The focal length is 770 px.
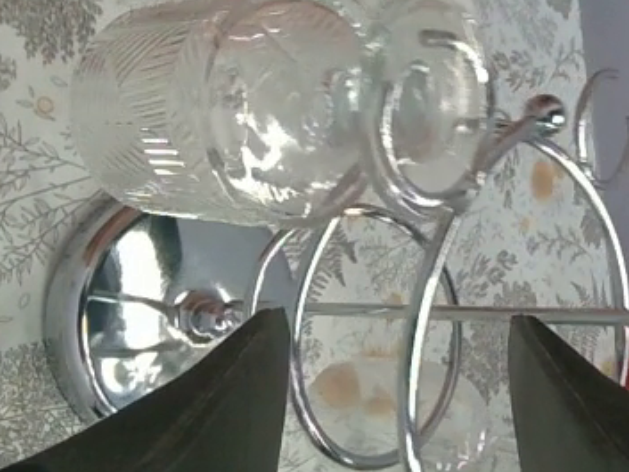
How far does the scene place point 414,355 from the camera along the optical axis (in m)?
0.205

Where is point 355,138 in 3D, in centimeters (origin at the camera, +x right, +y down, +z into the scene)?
(1.0, -2.4, 18.5)

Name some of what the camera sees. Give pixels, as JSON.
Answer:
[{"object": "cut-glass wine glass", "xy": [241, 109]}]

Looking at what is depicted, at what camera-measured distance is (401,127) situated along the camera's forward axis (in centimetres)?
18.5

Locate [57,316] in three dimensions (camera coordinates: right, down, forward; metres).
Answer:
(-0.123, 0.039, 0.391)

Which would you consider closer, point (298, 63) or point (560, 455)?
point (560, 455)

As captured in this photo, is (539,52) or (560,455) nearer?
(560,455)

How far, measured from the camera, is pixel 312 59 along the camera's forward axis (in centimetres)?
18.7

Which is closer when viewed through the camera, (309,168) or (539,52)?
(309,168)

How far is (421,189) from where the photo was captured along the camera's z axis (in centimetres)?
19.2

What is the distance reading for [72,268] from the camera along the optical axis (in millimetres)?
392

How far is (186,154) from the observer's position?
0.706 feet

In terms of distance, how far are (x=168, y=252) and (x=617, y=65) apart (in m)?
0.595

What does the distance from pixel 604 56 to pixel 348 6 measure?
39.1 cm

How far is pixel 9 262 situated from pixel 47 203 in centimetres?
3.3

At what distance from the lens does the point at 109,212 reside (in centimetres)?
40.7

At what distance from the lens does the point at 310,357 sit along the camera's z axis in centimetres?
50.6
